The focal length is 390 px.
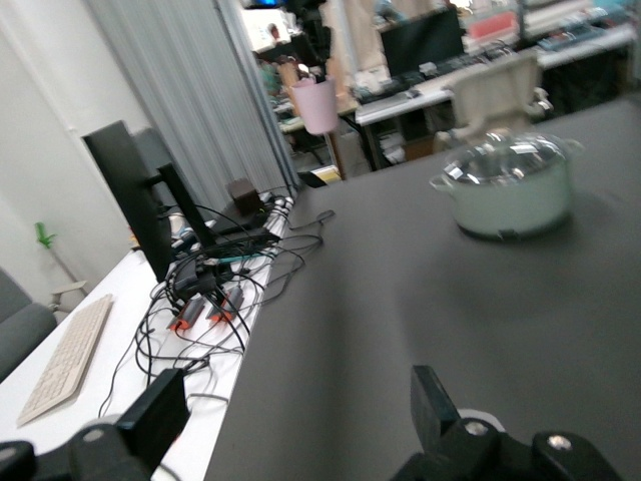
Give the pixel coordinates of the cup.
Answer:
[318, 105]

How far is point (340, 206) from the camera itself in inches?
49.06

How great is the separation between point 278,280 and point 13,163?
2078mm

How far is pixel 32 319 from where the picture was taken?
1.75 metres

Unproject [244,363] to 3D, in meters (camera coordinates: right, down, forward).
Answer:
(-0.149, 0.224, 0.732)

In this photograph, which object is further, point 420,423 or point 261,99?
point 261,99

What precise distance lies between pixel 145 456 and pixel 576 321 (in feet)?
2.05

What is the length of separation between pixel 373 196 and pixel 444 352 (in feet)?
2.29

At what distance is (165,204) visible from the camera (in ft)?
3.53

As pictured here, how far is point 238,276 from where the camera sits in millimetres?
1023

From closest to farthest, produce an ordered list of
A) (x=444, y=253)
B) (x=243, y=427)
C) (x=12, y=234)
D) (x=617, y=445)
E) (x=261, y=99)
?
1. (x=617, y=445)
2. (x=243, y=427)
3. (x=444, y=253)
4. (x=261, y=99)
5. (x=12, y=234)

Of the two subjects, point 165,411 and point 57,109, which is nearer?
point 165,411

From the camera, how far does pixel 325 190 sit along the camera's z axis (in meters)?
1.42

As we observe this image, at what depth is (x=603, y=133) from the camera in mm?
1081

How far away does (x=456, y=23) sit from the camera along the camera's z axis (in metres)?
2.63

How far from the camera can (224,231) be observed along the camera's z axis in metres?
1.25

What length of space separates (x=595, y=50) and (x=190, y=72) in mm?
2308

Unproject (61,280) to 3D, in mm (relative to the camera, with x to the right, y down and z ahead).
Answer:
(-1665, 225, 2442)
